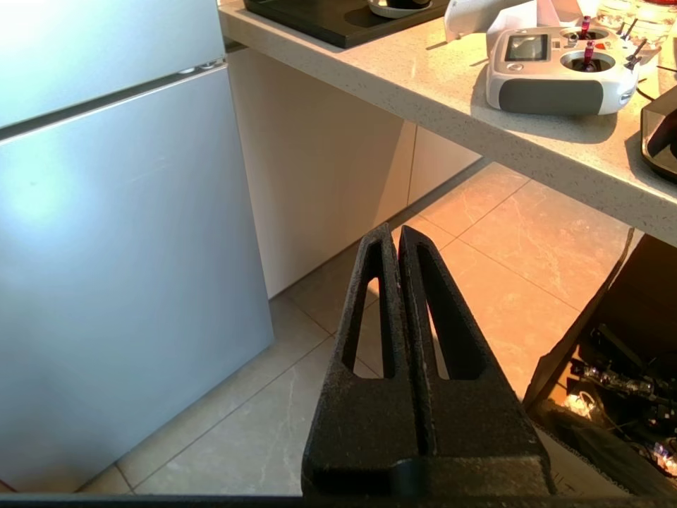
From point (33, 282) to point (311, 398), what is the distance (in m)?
0.670

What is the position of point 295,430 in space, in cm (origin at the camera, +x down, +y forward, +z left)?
(42.3, 109.1, 10.3)

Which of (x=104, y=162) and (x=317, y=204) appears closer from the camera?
(x=104, y=162)

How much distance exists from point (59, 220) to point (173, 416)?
61.7cm

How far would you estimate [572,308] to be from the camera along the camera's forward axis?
51.92 inches

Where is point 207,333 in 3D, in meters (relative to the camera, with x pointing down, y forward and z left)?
(0.176, 1.023, 0.290)

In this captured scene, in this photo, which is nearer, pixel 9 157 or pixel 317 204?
pixel 9 157

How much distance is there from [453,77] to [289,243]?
707 mm

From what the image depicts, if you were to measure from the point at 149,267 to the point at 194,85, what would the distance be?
329mm

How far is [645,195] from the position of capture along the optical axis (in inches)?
16.30

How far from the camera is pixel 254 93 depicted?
889mm

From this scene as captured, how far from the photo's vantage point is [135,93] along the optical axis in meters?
0.666

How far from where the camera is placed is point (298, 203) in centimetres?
113.5

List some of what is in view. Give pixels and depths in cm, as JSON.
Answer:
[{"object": "fridge", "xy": [68, 212], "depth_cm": 68.0}]

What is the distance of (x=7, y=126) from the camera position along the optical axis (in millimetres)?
580

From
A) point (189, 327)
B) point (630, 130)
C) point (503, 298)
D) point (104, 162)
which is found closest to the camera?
point (630, 130)

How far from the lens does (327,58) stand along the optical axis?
24.60 inches

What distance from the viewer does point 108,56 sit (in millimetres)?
610
